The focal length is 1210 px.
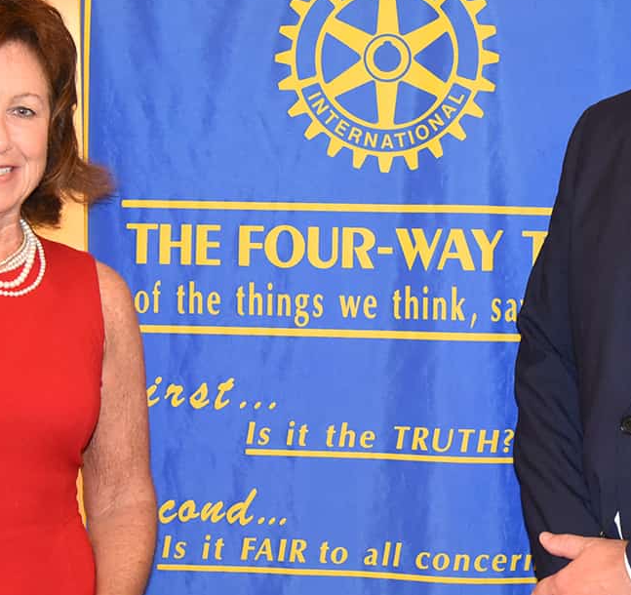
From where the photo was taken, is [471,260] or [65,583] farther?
[471,260]

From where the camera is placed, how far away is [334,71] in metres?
2.16

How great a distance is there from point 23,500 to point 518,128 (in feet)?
3.45

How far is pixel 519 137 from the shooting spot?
214 centimetres

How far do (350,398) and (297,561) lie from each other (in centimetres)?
30

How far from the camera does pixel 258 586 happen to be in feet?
7.10

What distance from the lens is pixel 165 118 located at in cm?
221

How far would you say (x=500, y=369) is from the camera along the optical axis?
2130mm

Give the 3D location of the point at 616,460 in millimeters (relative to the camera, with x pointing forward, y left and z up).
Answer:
(1676, -420, -228)

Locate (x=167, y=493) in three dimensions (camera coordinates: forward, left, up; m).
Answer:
(2.19, 0.27, -0.35)

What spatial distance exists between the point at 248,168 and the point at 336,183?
6.4 inches

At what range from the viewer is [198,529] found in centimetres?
218

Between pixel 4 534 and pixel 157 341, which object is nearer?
pixel 4 534

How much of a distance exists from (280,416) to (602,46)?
2.86 feet

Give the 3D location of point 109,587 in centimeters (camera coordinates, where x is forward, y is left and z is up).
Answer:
(184, 31, -44)

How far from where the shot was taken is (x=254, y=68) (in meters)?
2.19

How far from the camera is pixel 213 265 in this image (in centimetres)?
218

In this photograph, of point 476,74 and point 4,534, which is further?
point 476,74

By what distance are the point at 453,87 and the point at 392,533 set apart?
0.80 meters

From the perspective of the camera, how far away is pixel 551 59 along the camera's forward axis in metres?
2.14

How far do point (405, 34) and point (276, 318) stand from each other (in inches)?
21.8
